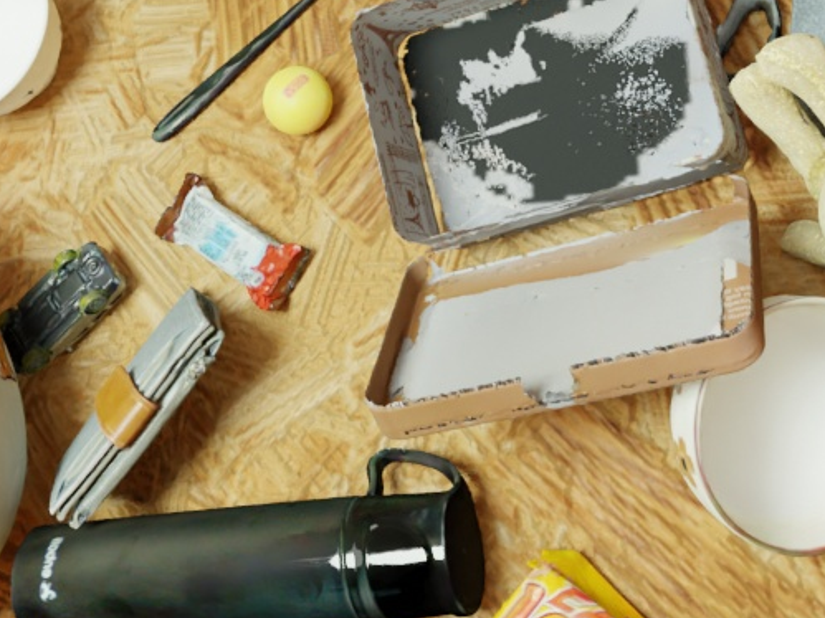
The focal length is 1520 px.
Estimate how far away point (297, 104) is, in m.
0.86
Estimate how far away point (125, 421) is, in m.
0.81
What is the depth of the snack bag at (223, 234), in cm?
87.8
